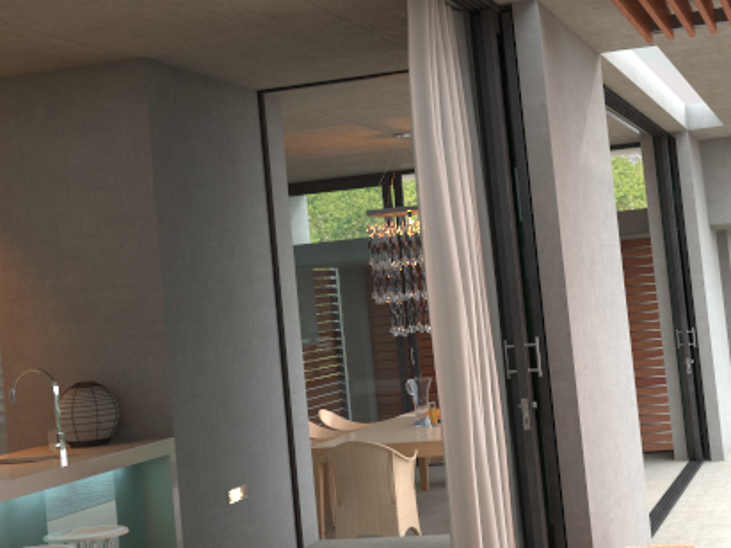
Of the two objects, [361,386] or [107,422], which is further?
[361,386]

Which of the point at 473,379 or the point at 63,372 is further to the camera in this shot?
the point at 63,372

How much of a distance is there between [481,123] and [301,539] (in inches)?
134

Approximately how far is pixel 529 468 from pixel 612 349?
5.38 ft

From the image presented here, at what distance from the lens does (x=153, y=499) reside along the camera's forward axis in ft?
27.4

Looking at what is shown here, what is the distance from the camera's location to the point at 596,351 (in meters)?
8.53

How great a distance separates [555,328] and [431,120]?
4.30 ft

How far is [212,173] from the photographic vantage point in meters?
9.25

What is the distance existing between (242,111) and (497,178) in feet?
8.56

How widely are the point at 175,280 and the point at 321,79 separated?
77.8 inches

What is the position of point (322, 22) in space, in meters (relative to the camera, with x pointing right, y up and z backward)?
(-0.22, 1.28, -7.92)

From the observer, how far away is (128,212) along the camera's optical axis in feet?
27.8

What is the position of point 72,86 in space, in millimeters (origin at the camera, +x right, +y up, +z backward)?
(-1616, 1033, -8561)

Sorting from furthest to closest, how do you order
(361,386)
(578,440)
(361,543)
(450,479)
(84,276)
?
1. (361,386)
2. (361,543)
3. (84,276)
4. (578,440)
5. (450,479)

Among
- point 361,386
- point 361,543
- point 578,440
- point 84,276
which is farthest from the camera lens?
point 361,386

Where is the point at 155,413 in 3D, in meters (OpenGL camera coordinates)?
(-1.12, -0.74, -8.42)

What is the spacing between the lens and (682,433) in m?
15.8

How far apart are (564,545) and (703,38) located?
11.6ft

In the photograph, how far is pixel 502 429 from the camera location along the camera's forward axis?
7643 mm

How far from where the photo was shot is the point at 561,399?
781cm

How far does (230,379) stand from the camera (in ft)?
30.3

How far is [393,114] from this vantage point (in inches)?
479

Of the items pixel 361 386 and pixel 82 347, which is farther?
pixel 361 386
